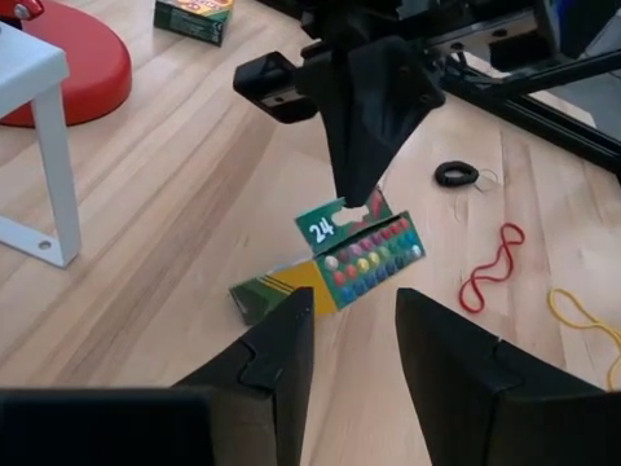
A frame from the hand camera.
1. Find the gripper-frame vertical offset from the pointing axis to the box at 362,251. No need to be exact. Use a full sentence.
The gripper's vertical error to the box at 362,251, expressed in its own frame, is 0.03m down.
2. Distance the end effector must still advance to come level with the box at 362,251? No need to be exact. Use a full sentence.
The along-axis distance from the fingertips to the box at 362,251 works out to 0.12m.
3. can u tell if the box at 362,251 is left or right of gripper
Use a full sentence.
For alignment with the box at 362,251, the direction of travel is right.
